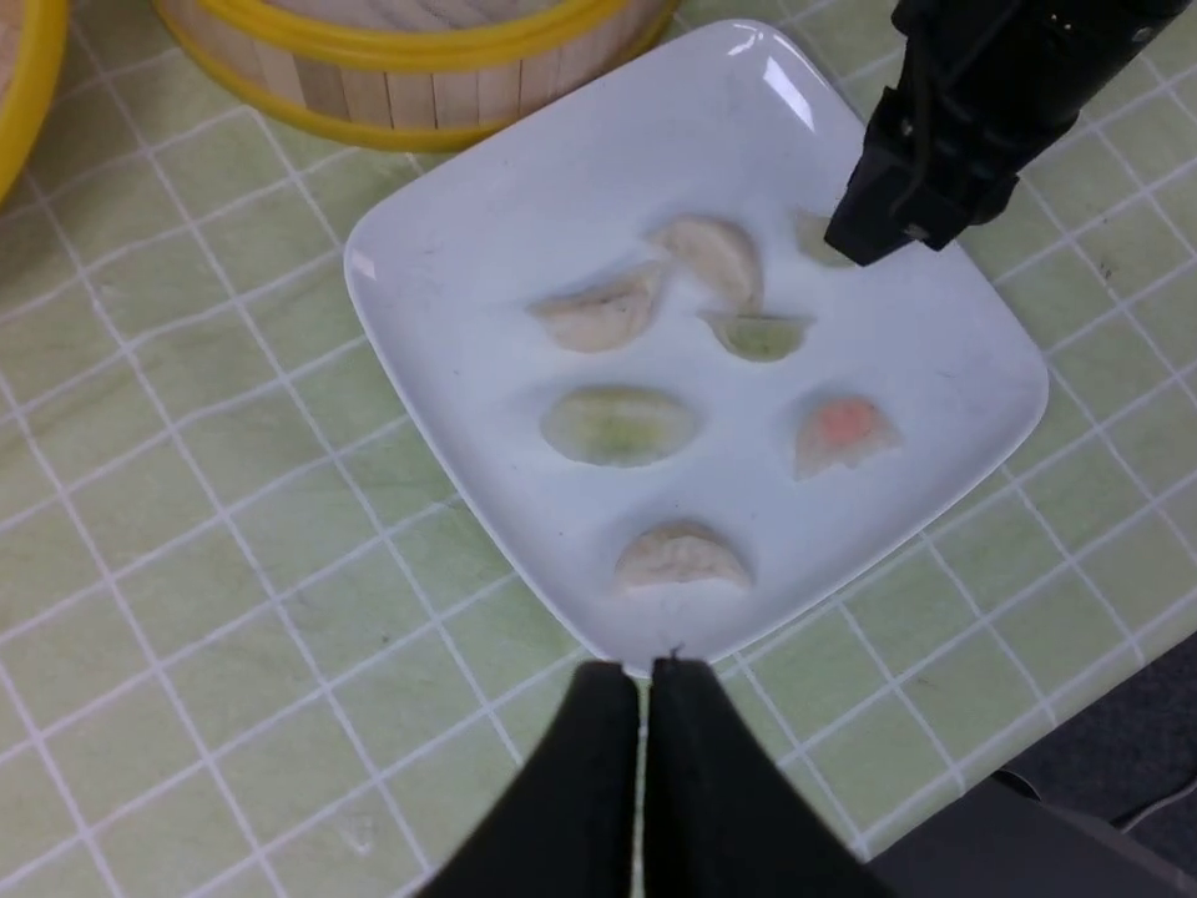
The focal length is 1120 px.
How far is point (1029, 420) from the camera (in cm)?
46.1
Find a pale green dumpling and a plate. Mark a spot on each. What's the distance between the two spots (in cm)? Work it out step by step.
Pale green dumpling: pixel (762, 338), depth ≈ 47.1 cm
Plate: pixel (712, 132), depth ≈ 50.5 cm
Offset across the image ≈ 9.8 cm
Depth offset = 50.5 − 47.1 = 3.4 cm
Distance = √(offset across the image² + depth offset²) = √(9.8² + 3.4²) = 10.4 cm
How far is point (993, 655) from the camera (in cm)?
46.1
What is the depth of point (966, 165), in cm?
35.7
